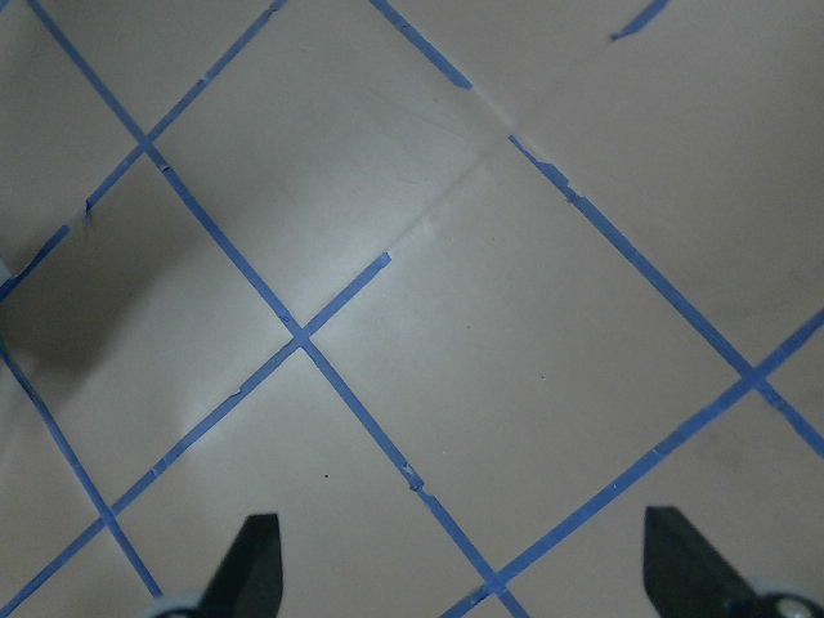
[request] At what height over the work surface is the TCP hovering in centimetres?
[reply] 30.5
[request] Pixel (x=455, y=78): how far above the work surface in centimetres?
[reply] 0.0
